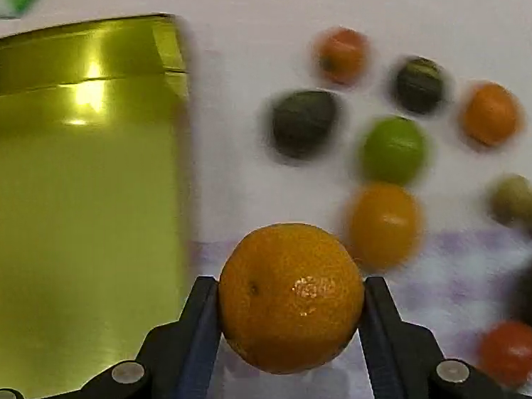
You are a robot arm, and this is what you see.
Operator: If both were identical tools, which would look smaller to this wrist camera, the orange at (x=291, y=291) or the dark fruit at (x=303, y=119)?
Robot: the dark fruit
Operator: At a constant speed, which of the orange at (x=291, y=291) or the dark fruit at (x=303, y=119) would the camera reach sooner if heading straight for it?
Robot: the orange
